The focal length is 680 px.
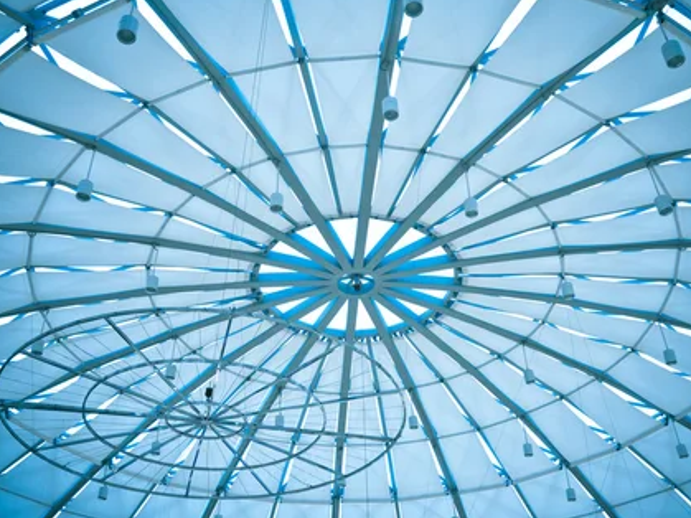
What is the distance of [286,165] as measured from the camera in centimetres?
2118

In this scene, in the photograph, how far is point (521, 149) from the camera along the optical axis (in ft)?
67.1

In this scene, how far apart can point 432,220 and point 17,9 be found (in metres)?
14.5

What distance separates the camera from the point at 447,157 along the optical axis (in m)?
21.2

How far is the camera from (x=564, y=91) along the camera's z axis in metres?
18.2

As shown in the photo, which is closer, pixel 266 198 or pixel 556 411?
pixel 266 198

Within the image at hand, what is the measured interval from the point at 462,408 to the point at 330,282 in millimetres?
9977

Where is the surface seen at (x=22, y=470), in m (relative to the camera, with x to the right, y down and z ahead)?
(-14.91, 9.79, 31.43)

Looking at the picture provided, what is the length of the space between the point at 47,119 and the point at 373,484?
2397cm

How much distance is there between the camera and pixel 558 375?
1124 inches

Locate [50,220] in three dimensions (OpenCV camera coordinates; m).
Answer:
(-9.65, -1.27, 22.36)

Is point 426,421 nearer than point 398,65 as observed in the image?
No

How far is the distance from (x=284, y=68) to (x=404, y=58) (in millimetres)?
3173

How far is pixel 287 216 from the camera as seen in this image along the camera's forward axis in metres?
24.5

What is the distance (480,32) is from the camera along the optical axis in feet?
54.5

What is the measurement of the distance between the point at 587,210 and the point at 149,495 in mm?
25565

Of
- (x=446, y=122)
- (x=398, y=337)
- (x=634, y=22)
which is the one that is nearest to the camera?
(x=634, y=22)

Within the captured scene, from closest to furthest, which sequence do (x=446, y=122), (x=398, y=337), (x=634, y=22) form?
(x=634, y=22)
(x=446, y=122)
(x=398, y=337)

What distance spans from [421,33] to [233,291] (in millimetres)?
14360

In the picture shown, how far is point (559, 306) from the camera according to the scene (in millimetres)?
26049

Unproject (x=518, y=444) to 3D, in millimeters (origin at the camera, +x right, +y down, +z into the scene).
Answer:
(8115, 8686, 31454)

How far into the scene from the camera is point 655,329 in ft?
83.9

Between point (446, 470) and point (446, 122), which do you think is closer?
point (446, 122)
